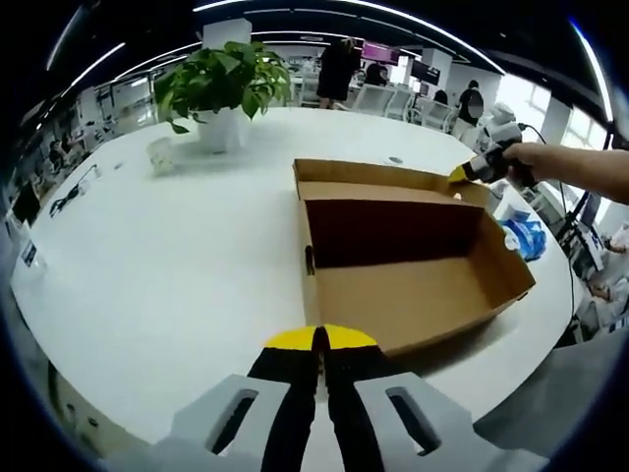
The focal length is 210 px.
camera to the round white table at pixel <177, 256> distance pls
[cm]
24.6 cm
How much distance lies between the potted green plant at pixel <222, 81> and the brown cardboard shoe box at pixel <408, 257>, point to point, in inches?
19.0 in
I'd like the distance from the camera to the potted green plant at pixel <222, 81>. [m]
0.307 m
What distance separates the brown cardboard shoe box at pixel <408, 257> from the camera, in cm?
28.0 cm
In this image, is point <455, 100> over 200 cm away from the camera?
Yes
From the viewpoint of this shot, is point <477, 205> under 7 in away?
No
